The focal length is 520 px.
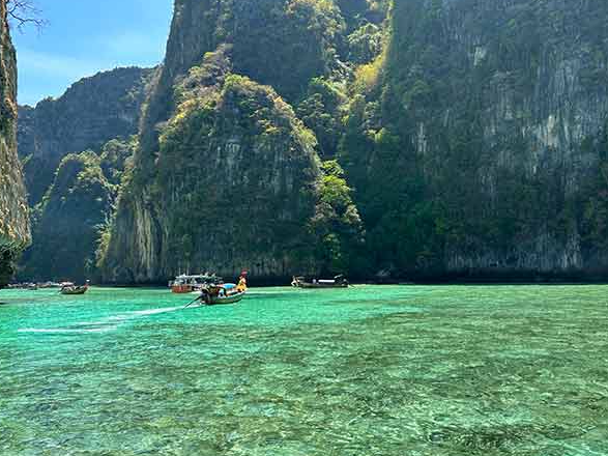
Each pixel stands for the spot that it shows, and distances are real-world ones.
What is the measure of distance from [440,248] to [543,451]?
70143 millimetres

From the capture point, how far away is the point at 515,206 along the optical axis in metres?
70.3

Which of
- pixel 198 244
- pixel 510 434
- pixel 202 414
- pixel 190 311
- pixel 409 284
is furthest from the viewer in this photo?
pixel 198 244

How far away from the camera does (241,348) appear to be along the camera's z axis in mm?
15595

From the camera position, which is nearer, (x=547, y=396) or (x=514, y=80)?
(x=547, y=396)

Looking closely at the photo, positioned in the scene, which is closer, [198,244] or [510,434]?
[510,434]

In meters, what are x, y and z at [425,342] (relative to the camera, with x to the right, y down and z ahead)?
(3.71, 3.49, 15.76)

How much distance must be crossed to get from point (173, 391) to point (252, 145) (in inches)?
2831

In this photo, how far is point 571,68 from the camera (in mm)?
69181

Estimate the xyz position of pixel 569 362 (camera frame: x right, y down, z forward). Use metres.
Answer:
(6.20, 3.14, 11.90)

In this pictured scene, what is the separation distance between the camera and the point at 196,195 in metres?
78.4

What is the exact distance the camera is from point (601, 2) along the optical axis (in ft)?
228

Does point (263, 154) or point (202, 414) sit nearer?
point (202, 414)

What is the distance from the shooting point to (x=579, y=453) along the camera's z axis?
6.42 metres

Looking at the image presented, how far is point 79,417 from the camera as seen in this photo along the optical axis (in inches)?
349

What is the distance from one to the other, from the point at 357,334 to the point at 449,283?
5015 cm

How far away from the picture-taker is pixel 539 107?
71.4 meters

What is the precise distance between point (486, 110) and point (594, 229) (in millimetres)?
23881

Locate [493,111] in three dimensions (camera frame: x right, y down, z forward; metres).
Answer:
(27.89, -17.11, 75.51)

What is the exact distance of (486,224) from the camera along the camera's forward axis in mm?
71638

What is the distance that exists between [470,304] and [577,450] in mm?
24744

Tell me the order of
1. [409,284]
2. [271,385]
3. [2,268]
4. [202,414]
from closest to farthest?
[202,414] < [271,385] < [2,268] < [409,284]

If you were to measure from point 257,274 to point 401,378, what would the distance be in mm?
64853
